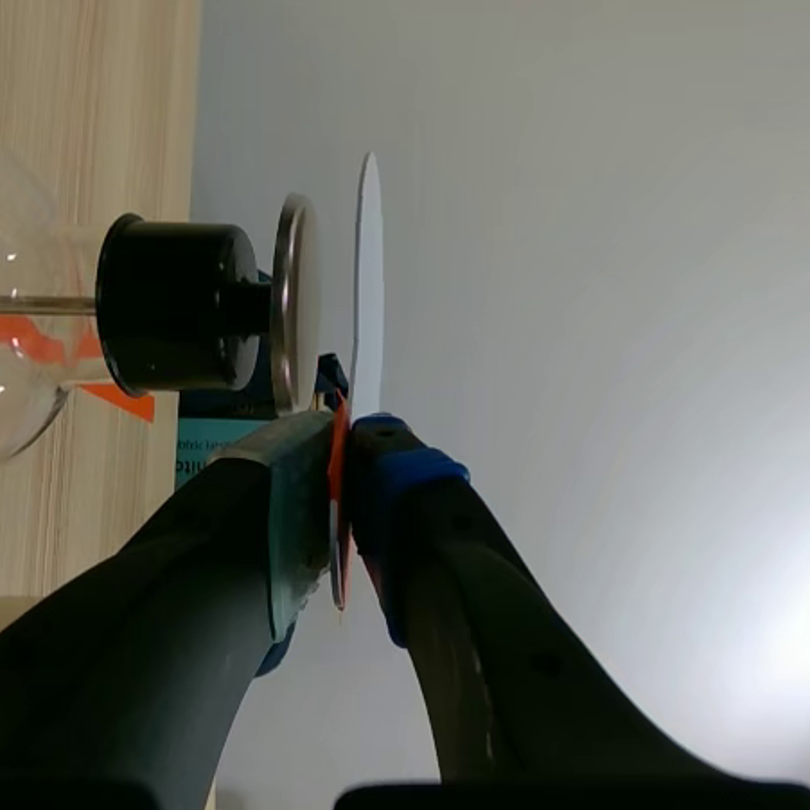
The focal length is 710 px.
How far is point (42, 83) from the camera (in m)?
0.35
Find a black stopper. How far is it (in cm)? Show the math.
Location: (180, 295)
Edges: (96, 305), (270, 305)
Apparent size = 270 - 96 = 174 px
Physical size ≈ 3.4 cm
Depth = focal length * physical size / apparent size = 710 * 3.4 / 174 = 13.9 cm
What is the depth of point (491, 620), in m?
0.07
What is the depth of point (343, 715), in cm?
166.4
